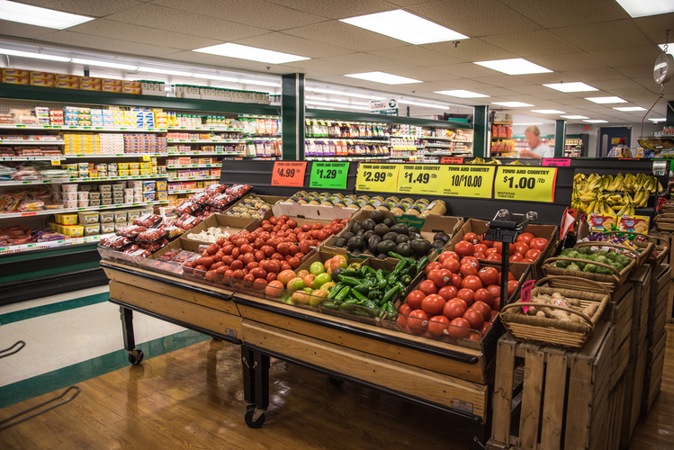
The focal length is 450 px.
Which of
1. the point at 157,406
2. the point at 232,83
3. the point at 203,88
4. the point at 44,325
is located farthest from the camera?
the point at 232,83

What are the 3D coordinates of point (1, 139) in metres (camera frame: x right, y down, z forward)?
(-3.85, -0.99, 5.13)

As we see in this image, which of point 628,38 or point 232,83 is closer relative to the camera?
point 628,38

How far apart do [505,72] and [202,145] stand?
5508mm

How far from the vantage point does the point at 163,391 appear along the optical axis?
313 centimetres

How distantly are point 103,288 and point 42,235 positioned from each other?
39.7 inches

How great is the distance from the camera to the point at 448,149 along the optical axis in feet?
47.1

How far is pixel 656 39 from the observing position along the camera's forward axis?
5.40 metres

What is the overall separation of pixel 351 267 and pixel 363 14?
2853mm

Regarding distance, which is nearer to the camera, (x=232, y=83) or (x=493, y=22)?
(x=493, y=22)

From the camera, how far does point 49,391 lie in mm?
3131

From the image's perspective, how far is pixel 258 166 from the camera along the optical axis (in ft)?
15.3

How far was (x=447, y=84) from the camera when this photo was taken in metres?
9.12

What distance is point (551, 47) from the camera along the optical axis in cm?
580

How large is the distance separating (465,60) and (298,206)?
4.38 meters

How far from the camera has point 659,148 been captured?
8625mm

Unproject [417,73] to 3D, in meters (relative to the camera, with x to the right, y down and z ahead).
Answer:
(1.42, -2.66, 7.84)

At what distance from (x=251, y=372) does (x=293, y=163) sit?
7.40 feet

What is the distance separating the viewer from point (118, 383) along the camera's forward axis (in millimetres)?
3240

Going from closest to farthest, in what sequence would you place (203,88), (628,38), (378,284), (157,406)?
(378,284), (157,406), (628,38), (203,88)

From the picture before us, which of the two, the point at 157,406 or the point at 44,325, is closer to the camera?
the point at 157,406

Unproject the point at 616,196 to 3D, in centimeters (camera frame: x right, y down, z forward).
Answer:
(273, -28, 436)

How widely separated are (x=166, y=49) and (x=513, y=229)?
5.56 m
